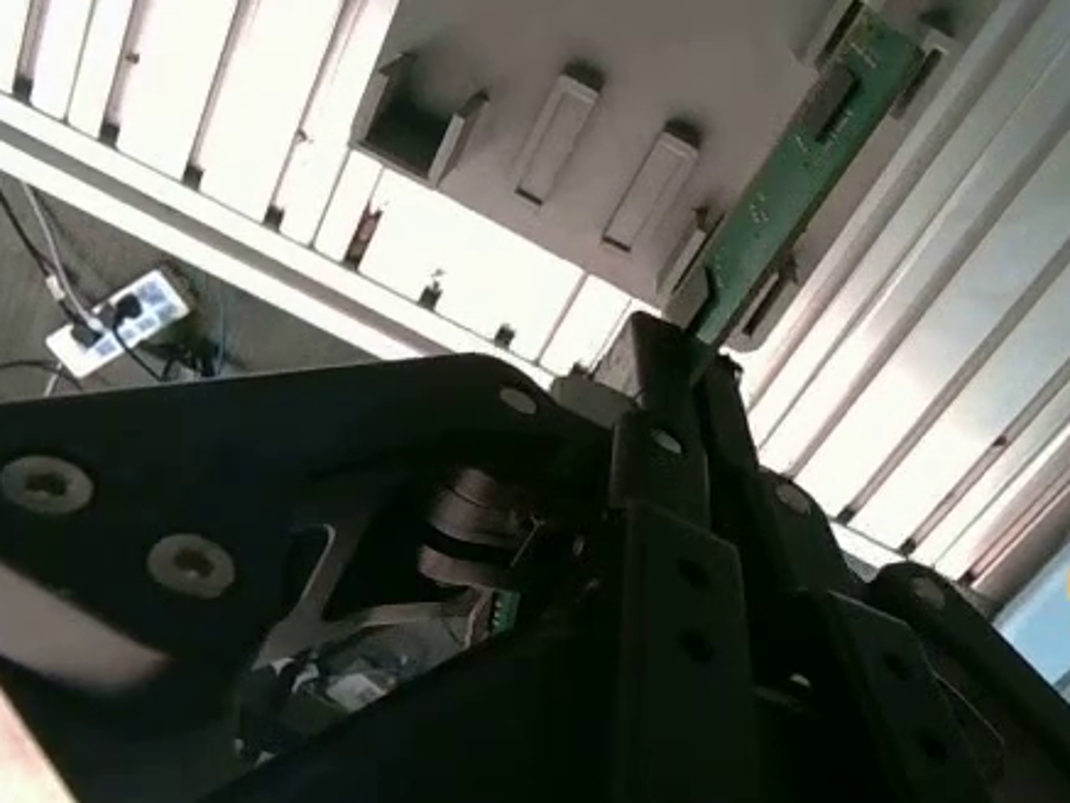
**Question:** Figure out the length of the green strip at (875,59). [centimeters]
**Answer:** I'd put the green strip at (875,59) at 5.7 centimeters.

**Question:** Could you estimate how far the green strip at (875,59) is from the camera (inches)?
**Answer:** It's 6.1 inches away.

